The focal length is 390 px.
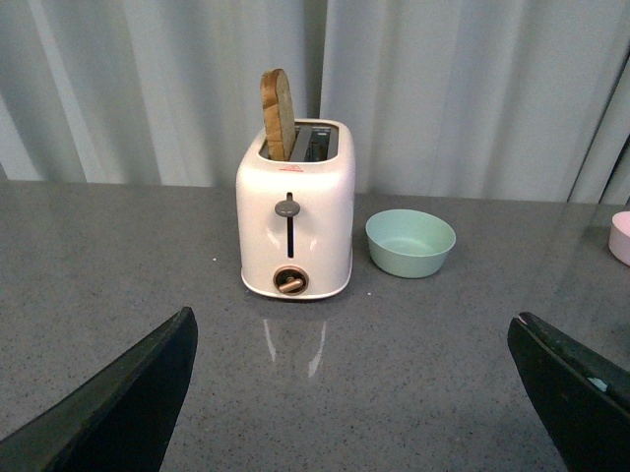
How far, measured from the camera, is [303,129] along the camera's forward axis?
0.53 metres

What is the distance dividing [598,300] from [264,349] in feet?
1.36

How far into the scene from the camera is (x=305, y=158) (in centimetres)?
44.2

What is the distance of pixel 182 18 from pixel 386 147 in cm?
38.2

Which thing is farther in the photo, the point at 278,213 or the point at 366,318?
the point at 366,318

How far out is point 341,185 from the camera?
0.39 metres

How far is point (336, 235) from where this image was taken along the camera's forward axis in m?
0.41

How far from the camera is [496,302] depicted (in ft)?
1.58

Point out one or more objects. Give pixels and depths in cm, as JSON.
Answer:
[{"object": "toaster", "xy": [295, 221], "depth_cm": 39.4}, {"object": "mint bowl", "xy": [410, 244], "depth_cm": 57.8}]

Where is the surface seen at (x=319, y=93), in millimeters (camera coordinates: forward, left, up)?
(635, -8, 240)

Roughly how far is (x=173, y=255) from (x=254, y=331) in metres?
0.20

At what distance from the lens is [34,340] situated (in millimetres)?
413

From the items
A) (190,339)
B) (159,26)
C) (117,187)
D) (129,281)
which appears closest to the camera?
(190,339)

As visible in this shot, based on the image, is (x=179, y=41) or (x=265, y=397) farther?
(x=179, y=41)

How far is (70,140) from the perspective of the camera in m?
0.71

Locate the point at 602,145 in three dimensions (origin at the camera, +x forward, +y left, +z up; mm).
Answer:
(662, -491, 165)

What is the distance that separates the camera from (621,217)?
60.4 cm

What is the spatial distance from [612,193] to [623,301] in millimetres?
331
